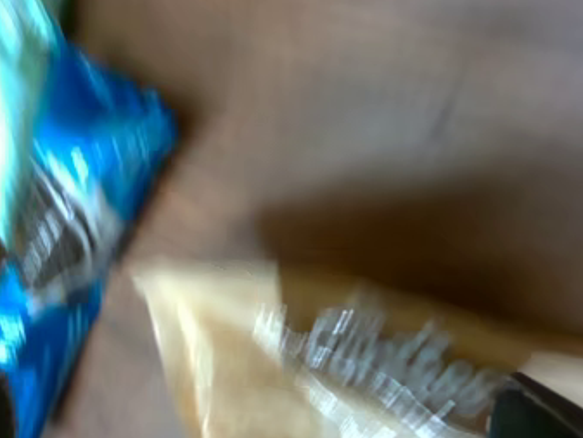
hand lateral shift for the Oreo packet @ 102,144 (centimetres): 4.6 to the left
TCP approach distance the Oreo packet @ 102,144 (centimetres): 9.5
